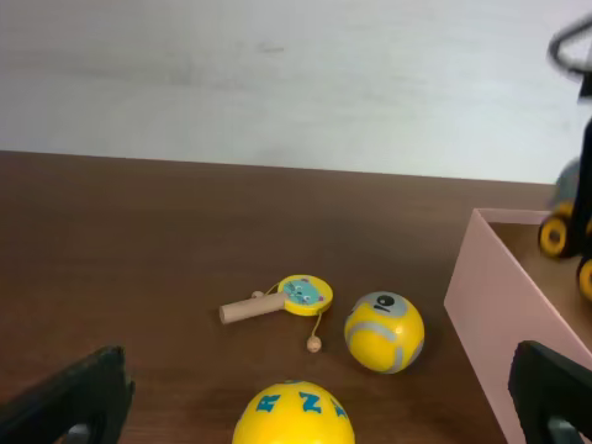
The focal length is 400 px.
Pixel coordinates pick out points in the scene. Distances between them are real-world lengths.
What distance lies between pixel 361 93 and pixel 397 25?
0.098m

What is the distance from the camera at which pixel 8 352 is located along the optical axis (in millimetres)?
303

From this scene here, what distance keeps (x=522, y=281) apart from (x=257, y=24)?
1.471 feet

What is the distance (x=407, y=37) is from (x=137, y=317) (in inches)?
18.44

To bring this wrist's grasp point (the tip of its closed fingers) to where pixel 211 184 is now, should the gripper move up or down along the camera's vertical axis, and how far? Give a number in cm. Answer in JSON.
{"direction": "up", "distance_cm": 8.5}

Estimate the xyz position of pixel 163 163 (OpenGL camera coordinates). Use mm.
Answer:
(-193, 86, -602)

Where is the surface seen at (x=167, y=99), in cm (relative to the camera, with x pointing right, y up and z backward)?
(-17.8, 17.1, -57.0)

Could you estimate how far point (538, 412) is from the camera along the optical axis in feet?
0.265

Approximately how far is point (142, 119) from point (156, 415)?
17.23 inches

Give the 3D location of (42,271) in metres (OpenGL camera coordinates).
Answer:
(-0.231, -0.046, -0.380)

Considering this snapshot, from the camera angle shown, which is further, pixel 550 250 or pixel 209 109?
pixel 209 109

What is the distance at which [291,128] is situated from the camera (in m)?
0.590

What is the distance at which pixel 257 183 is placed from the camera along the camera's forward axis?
563 mm

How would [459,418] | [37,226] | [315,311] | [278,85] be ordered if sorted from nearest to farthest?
[459,418] < [315,311] < [37,226] < [278,85]

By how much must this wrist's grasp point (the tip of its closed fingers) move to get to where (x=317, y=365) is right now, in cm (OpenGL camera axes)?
(1.1, -7.5, -20.7)

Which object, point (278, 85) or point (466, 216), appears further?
point (278, 85)

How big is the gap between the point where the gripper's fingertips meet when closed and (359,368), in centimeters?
22.4

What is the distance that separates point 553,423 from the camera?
78 millimetres

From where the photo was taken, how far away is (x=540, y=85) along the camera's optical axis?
0.553 meters

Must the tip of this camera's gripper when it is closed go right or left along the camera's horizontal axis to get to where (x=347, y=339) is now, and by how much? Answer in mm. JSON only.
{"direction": "right", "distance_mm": 32}

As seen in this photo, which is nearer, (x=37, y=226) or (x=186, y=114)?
(x=37, y=226)

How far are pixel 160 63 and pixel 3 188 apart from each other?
248mm

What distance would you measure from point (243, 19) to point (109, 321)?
1.303 ft

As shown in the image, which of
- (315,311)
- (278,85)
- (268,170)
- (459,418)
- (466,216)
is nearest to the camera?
(459,418)

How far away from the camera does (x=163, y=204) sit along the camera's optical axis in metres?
0.500

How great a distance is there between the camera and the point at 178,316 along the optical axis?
340 millimetres

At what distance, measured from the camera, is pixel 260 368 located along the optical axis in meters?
0.298
